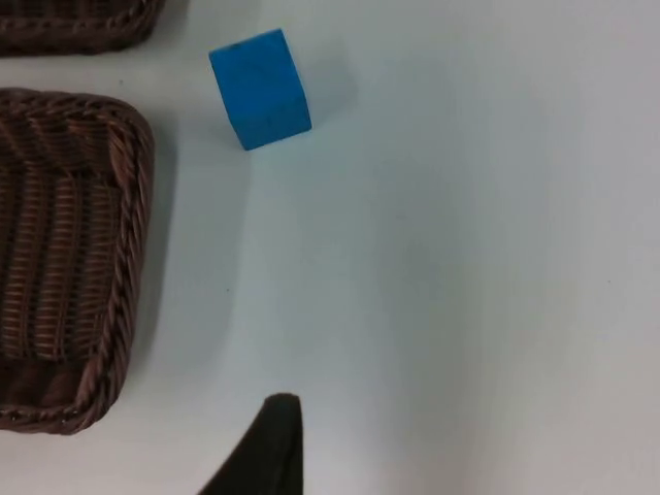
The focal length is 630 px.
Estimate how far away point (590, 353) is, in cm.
38.5
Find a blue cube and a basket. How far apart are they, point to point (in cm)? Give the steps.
Blue cube: pixel (260, 87), depth ≈ 38.4 cm
Basket: pixel (76, 152), depth ≈ 40.3 cm
Offset in the image plane ≈ 12.4 cm
Depth offset = 40.3 - 38.4 = 1.9 cm
Distance = sqrt(offset in the image plane^2 + depth offset^2) = sqrt(12.4^2 + 1.9^2) = 12.5 cm
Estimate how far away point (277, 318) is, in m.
0.40
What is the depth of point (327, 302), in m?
0.40
